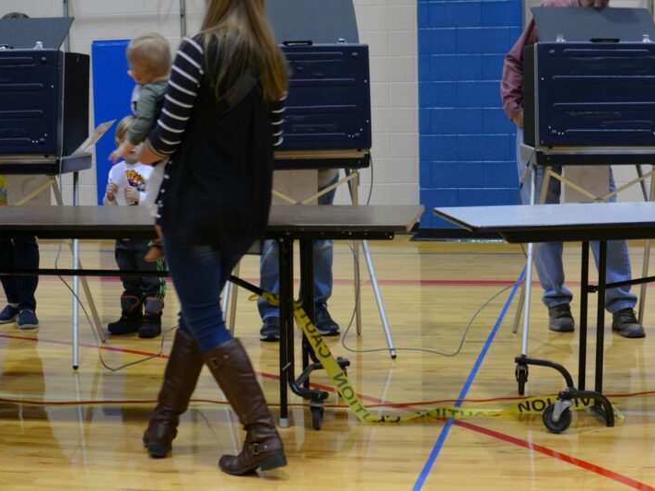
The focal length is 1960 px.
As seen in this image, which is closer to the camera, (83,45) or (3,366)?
(3,366)

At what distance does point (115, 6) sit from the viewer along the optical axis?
13.5 m

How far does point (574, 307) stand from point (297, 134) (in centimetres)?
228

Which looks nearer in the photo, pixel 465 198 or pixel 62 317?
pixel 62 317

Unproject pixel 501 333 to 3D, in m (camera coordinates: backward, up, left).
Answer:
(-7.82, -0.35, -0.70)

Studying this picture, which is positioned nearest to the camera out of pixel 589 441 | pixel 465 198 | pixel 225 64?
pixel 225 64

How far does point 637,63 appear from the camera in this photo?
691 cm

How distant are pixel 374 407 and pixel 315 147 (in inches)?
54.1

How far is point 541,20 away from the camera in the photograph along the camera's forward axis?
725 cm

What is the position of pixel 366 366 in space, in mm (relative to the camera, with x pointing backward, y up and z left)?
(-6882, -424, -136)

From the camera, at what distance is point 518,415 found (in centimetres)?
567

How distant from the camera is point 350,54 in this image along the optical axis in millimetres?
6871

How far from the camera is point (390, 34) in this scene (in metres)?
13.0

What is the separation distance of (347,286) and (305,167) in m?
3.06

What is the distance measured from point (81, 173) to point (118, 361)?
6.80 metres

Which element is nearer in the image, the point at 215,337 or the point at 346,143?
the point at 215,337

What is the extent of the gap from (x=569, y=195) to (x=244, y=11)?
10.6 ft

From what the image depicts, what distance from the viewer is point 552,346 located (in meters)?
7.38

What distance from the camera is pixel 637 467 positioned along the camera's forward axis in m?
4.79

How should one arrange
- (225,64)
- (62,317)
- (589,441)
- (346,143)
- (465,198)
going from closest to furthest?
(225,64) → (589,441) → (346,143) → (62,317) → (465,198)

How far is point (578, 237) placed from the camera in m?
4.87

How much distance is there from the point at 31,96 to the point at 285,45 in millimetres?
930

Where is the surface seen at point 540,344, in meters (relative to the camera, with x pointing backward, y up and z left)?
(-7.47, -0.38, -0.81)
